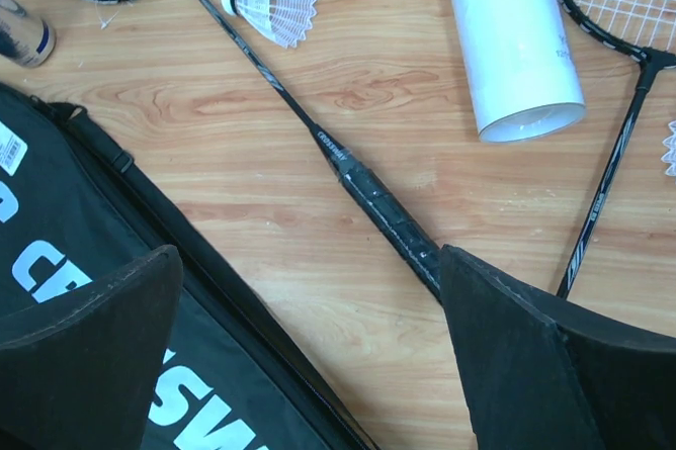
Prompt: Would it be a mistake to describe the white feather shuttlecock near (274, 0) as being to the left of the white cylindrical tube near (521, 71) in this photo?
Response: no

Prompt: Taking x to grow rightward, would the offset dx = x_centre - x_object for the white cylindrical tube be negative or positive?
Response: negative

